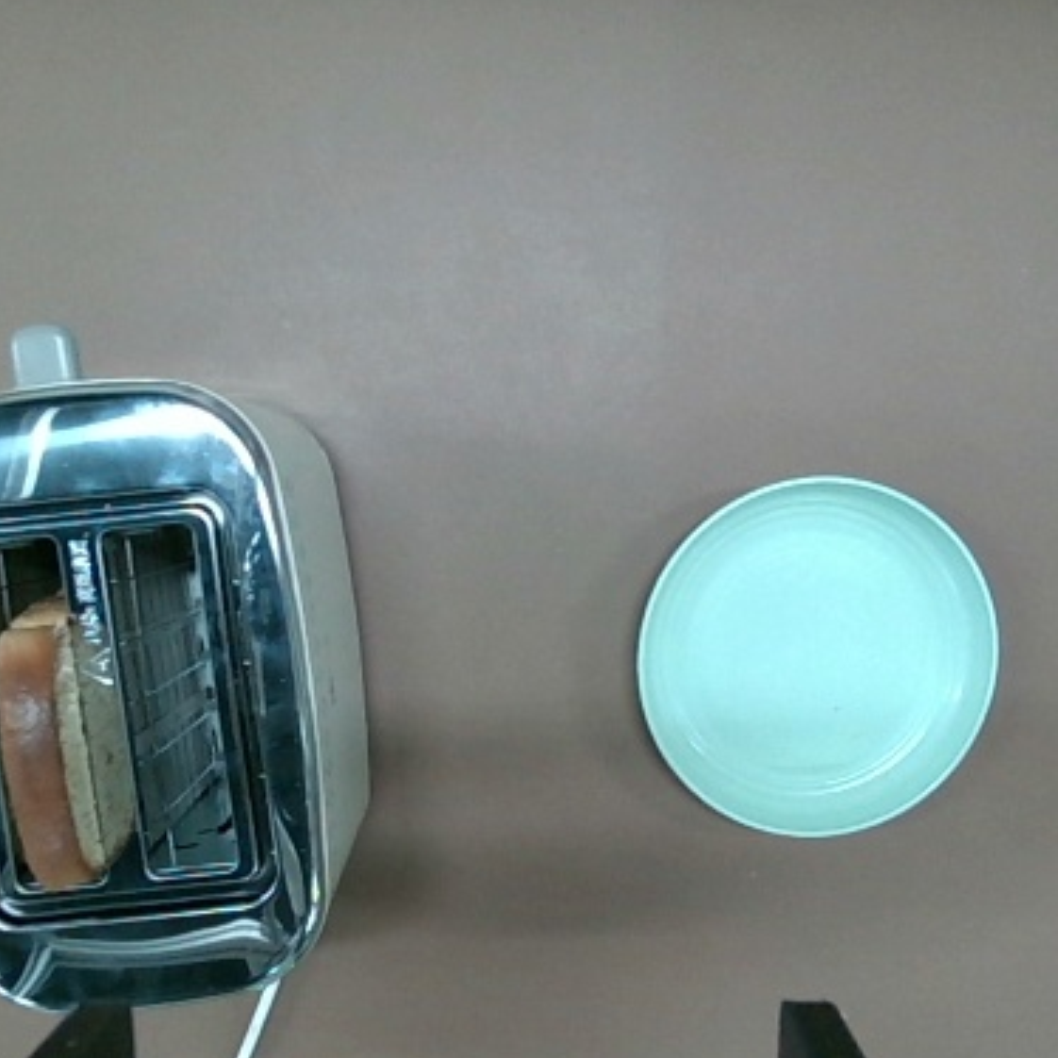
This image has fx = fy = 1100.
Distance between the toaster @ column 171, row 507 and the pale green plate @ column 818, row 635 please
360 millimeters

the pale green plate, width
197 millimeters

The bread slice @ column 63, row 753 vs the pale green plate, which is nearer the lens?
the bread slice

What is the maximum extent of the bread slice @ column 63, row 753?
104 millimeters

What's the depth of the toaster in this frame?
414 millimeters

